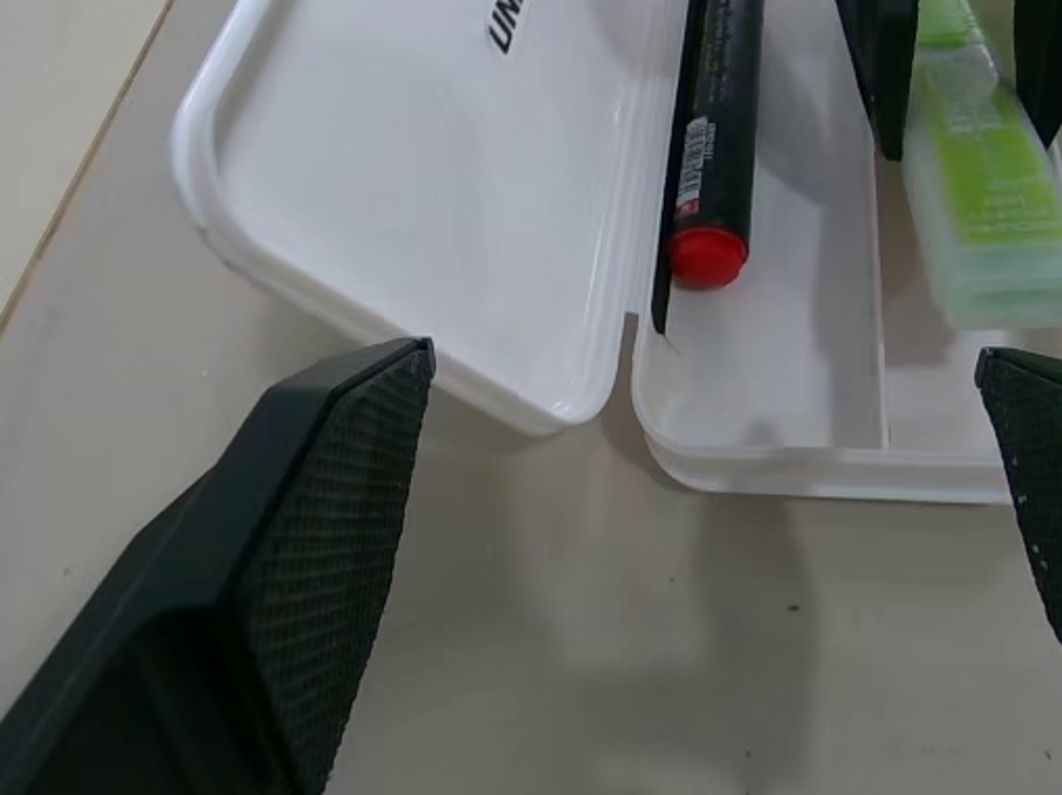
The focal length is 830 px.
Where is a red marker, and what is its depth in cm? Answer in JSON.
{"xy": [712, 105], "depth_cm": 20.2}
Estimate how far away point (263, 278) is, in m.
0.114
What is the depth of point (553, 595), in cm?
16.6
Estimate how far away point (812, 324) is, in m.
0.183
